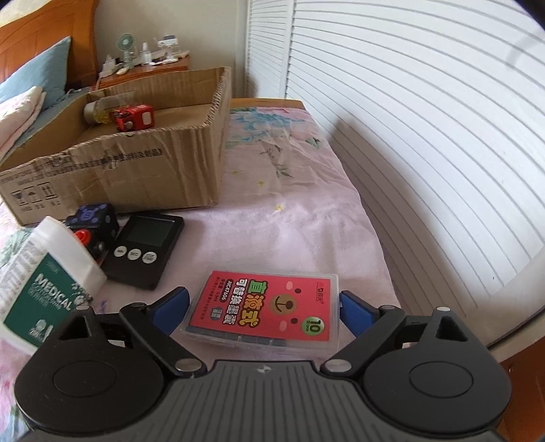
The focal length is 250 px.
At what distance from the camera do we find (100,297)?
0.516 ft

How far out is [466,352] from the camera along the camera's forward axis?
4.9 cm

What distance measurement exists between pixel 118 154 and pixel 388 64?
381mm

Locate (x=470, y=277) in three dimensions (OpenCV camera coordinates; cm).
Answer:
(25.4, 5.6, 23.3)

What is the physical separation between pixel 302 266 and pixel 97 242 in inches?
6.27

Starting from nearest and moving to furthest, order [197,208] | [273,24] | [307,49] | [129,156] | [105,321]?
[105,321] → [129,156] → [197,208] → [307,49] → [273,24]

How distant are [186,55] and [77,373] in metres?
1.475

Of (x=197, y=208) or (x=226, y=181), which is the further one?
(x=226, y=181)

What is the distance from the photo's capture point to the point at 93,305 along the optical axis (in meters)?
0.153

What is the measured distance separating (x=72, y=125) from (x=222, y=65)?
1296 mm

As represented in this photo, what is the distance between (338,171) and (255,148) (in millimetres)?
100

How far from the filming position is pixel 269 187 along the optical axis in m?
0.240

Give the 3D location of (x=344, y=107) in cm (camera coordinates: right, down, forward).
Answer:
(16.0, -24.9, 44.3)

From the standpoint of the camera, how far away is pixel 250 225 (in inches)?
8.19

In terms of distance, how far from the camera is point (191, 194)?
0.647 feet

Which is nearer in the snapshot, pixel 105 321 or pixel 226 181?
pixel 105 321

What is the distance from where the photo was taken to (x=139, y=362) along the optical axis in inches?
2.10

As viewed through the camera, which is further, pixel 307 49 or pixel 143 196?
pixel 307 49

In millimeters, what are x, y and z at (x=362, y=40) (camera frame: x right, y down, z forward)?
(171, -335, 322)

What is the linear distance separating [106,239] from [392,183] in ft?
1.276

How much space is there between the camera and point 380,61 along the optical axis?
0.993 feet

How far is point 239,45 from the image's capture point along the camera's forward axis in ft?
3.880

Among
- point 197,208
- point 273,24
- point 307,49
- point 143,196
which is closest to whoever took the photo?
point 143,196
